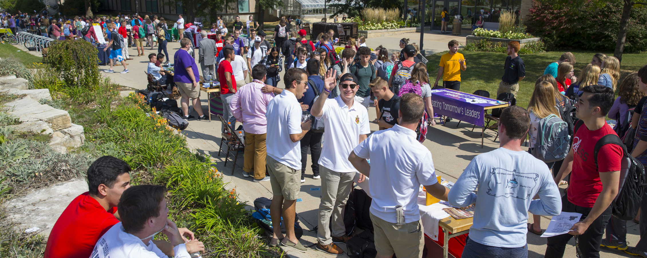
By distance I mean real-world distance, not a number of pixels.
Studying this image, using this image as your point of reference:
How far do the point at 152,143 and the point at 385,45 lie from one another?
16735 millimetres

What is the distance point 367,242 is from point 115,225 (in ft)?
7.89

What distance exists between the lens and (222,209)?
4309mm

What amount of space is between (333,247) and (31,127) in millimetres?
5045

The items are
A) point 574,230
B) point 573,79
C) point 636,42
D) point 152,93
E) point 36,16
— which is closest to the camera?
point 574,230

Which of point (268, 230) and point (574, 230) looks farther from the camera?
point (268, 230)

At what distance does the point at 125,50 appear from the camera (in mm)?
16938

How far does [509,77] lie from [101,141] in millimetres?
7845

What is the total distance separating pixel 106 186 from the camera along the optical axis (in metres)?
2.74

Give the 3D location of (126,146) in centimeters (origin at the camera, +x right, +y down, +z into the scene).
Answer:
(-300, 27, 591)

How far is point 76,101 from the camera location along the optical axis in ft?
28.3

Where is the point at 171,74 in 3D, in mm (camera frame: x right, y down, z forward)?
(-3912, -1390, 10008)

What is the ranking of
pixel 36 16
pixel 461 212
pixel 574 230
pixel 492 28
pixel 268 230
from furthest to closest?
pixel 36 16 → pixel 492 28 → pixel 268 230 → pixel 461 212 → pixel 574 230

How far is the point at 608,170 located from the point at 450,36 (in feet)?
77.2

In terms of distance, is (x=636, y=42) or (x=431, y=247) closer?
(x=431, y=247)

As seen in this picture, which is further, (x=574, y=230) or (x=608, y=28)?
(x=608, y=28)

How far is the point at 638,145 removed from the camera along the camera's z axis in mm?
3848

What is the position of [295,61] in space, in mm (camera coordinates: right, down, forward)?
(-691, -1628, 9422)

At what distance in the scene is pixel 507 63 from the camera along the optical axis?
26.4ft

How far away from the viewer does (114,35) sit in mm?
15125

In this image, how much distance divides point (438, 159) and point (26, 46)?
79.5ft

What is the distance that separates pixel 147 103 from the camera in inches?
364

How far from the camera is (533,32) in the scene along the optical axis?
18609mm
